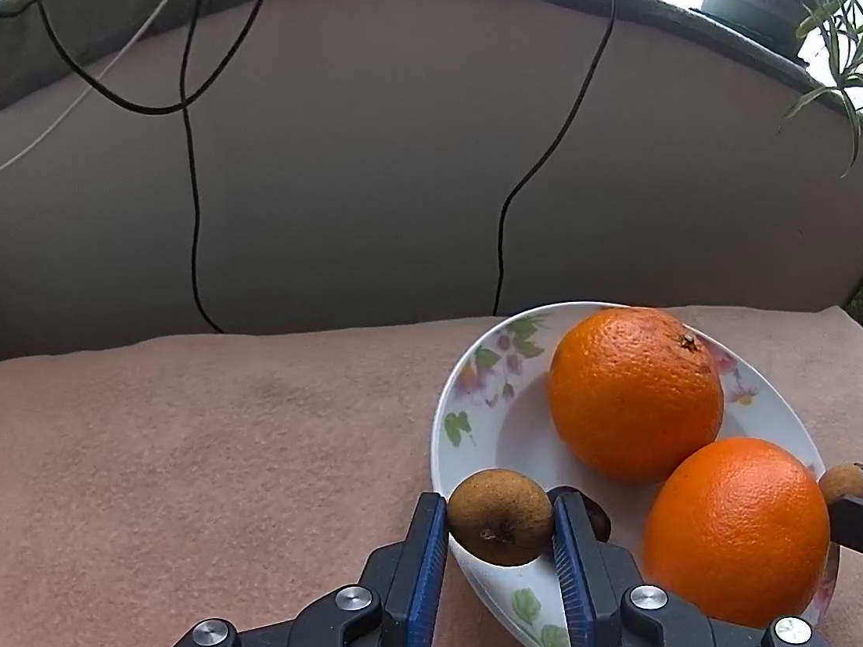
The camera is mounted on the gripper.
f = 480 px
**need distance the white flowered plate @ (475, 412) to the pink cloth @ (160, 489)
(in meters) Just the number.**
0.127

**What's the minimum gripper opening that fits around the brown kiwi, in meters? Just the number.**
0.026

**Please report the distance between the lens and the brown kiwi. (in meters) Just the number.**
0.109

